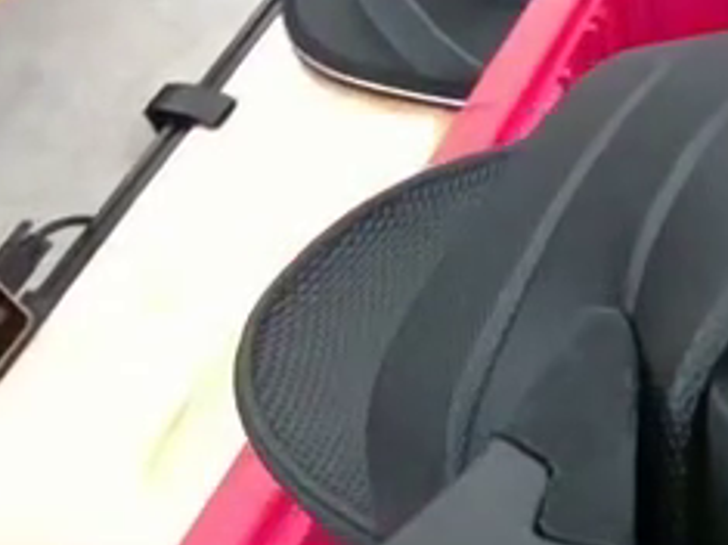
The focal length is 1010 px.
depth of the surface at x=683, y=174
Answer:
10.3 cm
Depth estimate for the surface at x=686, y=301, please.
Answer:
9.0 cm
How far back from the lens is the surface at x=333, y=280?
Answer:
16.6 cm
